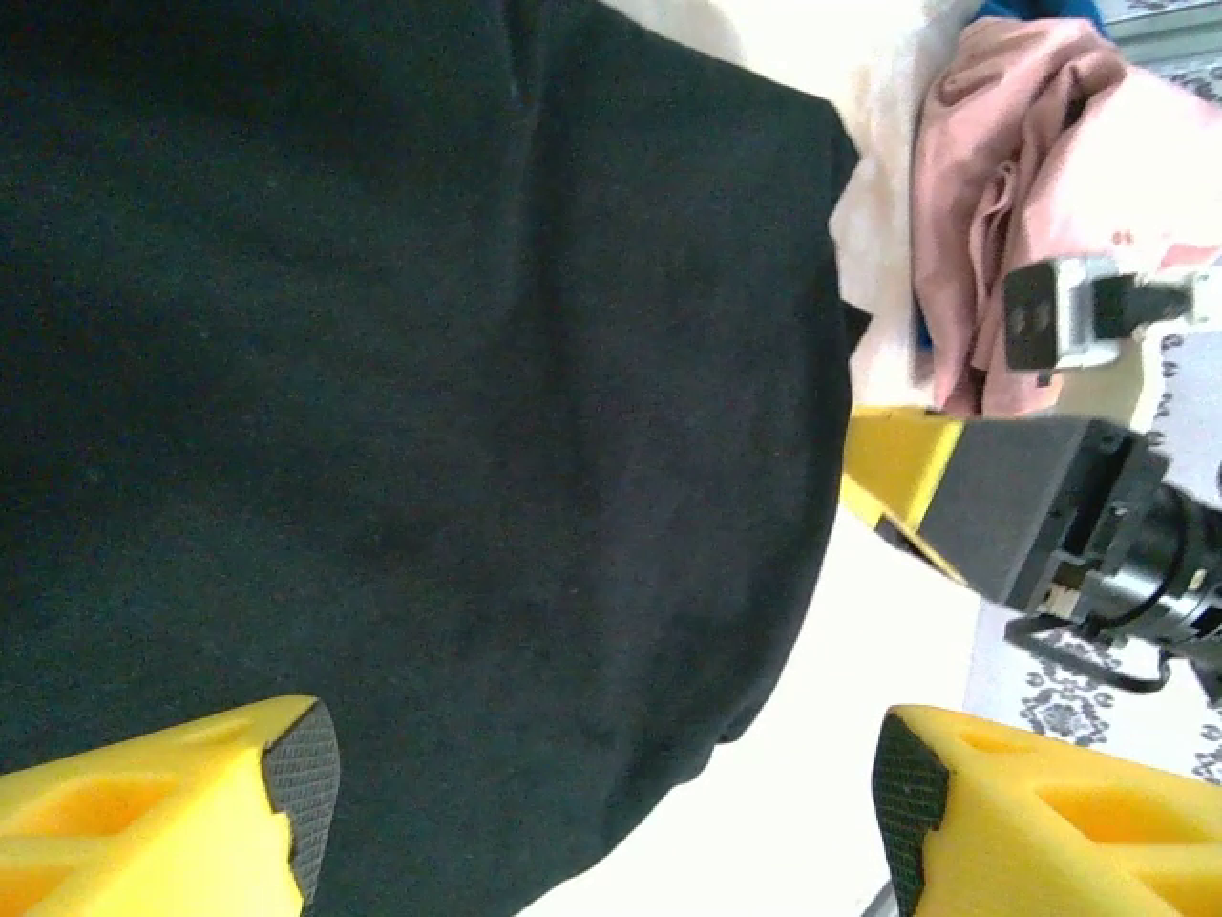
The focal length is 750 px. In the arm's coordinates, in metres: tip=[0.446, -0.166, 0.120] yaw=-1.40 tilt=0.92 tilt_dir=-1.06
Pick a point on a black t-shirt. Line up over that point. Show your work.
Black t-shirt: at (382, 383)
Going straight down, the gripper lands at: (253, 580)
Offset right in the image: about 0.033 m
Offset up in the image: about 0.038 m
Image right, in the arm's axes = (cos(yaw), sin(yaw)) = (cos(-1.40), sin(-1.40)) = (0.170, -0.985)
Image up, in the arm's axes = (-sin(yaw), cos(yaw)) = (0.985, 0.170)
Move = offset right * image right + offset up * image up = 0.033 * (0.170, -0.985) + 0.038 * (0.985, 0.170) = (0.043, -0.026) m
Target = tip + move = (0.446, -0.166) + (0.043, -0.026) = (0.489, -0.192) m
Distance to move = sqrt(0.043^2 + (-0.026)^2) = 0.050 m
Lined up before moving (within 0.02 m)? 0.050 >= 0.02, so no
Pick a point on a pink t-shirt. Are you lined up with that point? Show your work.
Pink t-shirt: at (993, 191)
Going straight down, the gripper lands at: (253, 580)
Offset right in the image: about 0.389 m
Offset up in the image: about 0.123 m
Image right, in the arm's axes = (cos(yaw), sin(yaw)) = (cos(-1.40), sin(-1.40)) = (0.170, -0.985)
Image up, in the arm's axes = (-sin(yaw), cos(yaw)) = (0.985, 0.170)
Move = offset right * image right + offset up * image up = 0.389 * (0.170, -0.985) + 0.123 * (0.985, 0.170) = (0.187, -0.362) m
Target = tip + move = (0.446, -0.166) + (0.187, -0.362) = (0.633, -0.528) m
Distance to move = sqrt(0.187^2 + (-0.362)^2) = 0.407 m
Lined up (within 0.02 m)? 0.407 >= 0.02, so no
